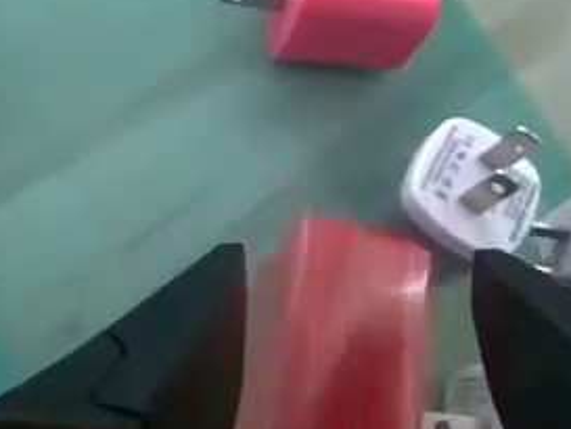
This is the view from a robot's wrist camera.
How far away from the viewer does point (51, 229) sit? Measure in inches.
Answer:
about 6.3 inches
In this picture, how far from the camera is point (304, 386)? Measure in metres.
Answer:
about 0.119 metres
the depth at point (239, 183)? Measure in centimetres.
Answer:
about 17.6 centimetres
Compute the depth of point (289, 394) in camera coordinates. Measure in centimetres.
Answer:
about 11.9 centimetres
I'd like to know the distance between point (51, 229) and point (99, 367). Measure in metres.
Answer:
about 0.098 metres
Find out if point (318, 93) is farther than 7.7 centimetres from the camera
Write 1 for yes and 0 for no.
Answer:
1
